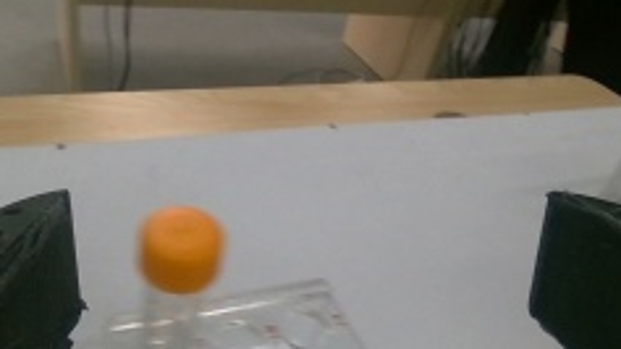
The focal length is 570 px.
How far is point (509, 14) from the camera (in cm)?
142.3
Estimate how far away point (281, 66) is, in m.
2.097
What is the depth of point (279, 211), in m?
0.346
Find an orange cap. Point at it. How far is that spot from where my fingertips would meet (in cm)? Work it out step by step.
Where the fingertips would meet: at (296, 222), depth ≈ 11.2 cm
Orange cap: at (182, 232), depth ≈ 13.8 cm
Forward = object depth - fingertip depth = 13.8 - 11.2 = 2.6 cm
Right of the fingertips ≈ -2.5 cm
Down from the fingertips ≈ 0.3 cm
Distance = √(forward² + right² + down²) = √(2.6² + (-2.5)² + 0.3²) = 3.6 cm
